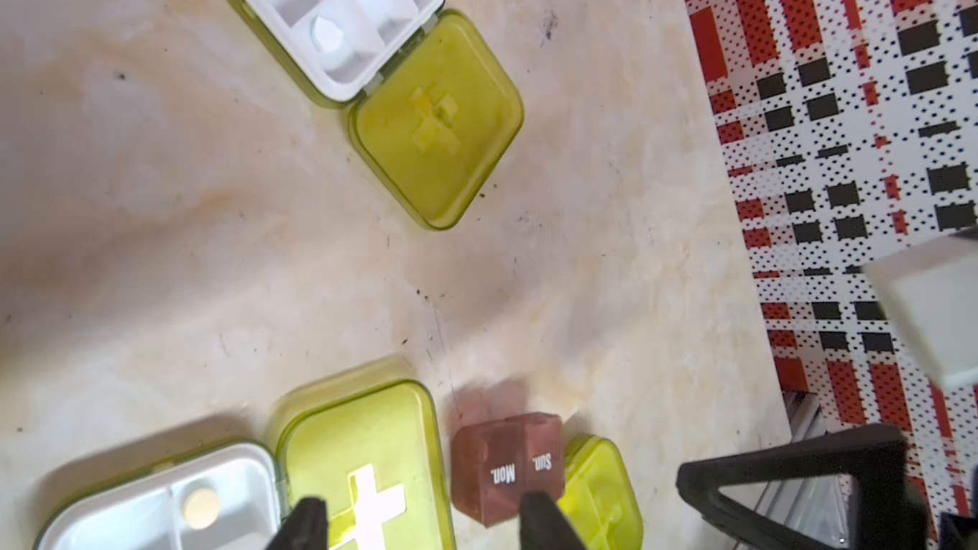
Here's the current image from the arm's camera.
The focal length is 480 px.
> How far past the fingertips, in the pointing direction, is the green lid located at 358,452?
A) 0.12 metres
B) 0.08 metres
B) 0.08 metres
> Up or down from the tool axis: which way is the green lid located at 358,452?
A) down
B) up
A) down
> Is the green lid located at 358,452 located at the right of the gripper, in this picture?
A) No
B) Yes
A) No
